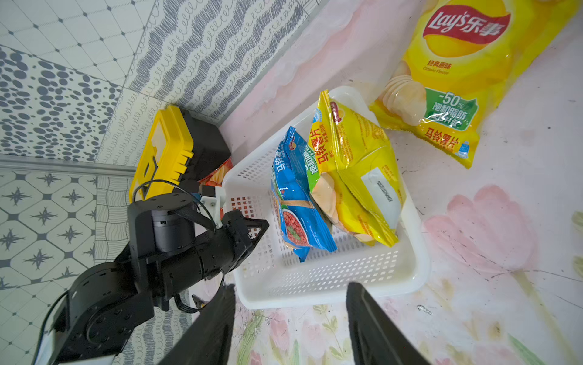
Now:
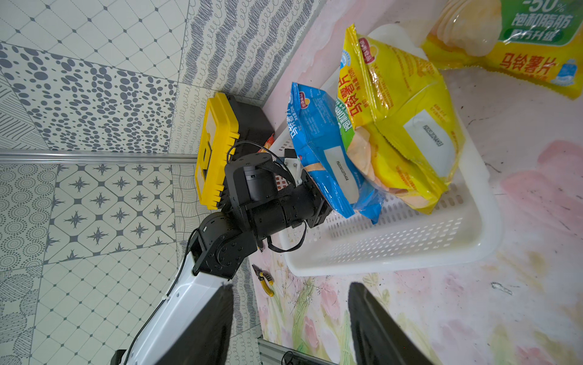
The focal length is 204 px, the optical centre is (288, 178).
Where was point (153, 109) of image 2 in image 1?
[83, 111]
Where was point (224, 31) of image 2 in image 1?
[187, 47]
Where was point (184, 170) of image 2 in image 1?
[115, 184]
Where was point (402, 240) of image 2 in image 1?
[351, 271]
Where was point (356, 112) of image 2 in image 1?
[323, 161]
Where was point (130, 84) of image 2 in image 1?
[55, 79]
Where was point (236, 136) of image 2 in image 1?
[189, 155]
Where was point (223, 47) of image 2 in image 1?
[183, 62]
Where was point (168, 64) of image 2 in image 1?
[114, 67]
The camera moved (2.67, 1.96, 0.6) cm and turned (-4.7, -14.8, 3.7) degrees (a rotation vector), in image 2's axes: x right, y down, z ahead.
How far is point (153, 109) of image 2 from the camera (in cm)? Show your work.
In image 1: (83, 111)
Lens distortion: small
Without the rotation = (83, 111) rotated by (4.7, 14.8, -3.7) degrees = (162, 116)
Shift in x = 162 - 153 = 9 px, too small to triangulate
Depth ≈ 64.7 cm
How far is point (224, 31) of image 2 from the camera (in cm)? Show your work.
In image 1: (187, 47)
Lens distortion: small, but non-square pixels can throw off triangulation
Depth ≈ 49.9 cm
